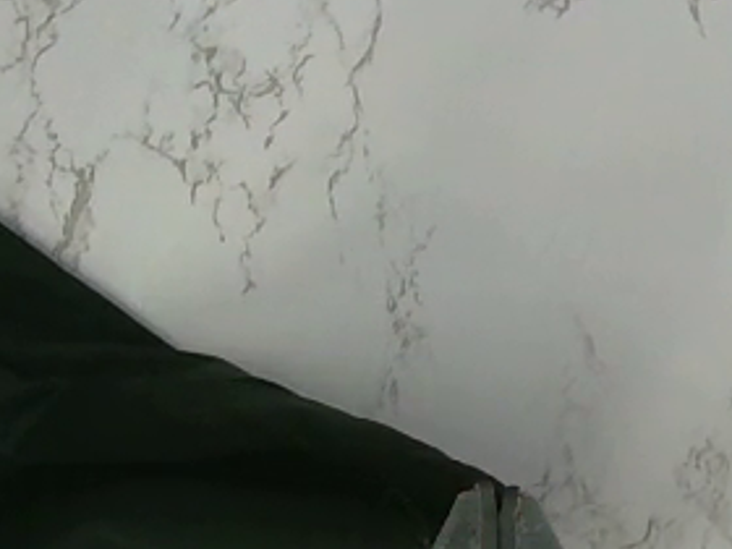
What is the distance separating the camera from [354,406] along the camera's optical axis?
0.989 feet

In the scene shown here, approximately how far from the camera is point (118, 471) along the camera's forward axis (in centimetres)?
28.4

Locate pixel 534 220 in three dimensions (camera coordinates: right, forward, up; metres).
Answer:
(0.052, 0.311, 0.016)

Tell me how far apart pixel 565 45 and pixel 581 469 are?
0.130 m

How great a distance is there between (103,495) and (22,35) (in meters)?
0.132

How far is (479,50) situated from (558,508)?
141 millimetres

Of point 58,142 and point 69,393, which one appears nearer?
point 69,393

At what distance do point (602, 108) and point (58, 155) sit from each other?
160 millimetres

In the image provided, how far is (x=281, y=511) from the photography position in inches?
11.12

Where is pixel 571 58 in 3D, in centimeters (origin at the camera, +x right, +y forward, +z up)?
(6.4, 31.8, 6.6)

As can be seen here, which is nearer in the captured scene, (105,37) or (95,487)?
(95,487)

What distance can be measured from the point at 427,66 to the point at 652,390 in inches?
4.71

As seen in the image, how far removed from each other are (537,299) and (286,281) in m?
0.075

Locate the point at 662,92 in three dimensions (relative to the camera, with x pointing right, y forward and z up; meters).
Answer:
(0.093, 0.318, 0.057)

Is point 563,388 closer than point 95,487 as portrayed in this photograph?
No

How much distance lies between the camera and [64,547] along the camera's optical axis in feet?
0.912

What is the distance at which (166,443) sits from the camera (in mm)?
285

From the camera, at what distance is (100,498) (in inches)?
11.09

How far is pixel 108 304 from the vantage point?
11.80 inches

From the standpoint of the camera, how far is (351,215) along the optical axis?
1.012ft

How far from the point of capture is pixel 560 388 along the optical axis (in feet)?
0.999
